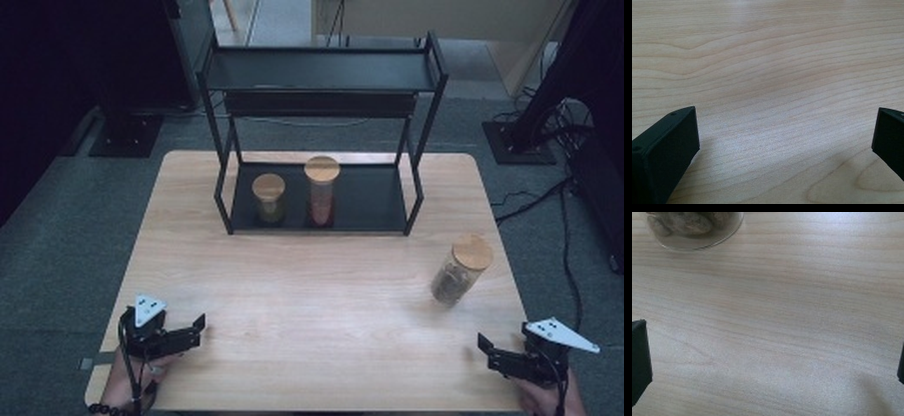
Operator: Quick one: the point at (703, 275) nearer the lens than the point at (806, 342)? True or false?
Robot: False.
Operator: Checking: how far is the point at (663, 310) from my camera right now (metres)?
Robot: 0.134
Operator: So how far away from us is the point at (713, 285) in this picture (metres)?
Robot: 0.142
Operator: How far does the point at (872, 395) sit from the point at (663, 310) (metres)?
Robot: 0.109
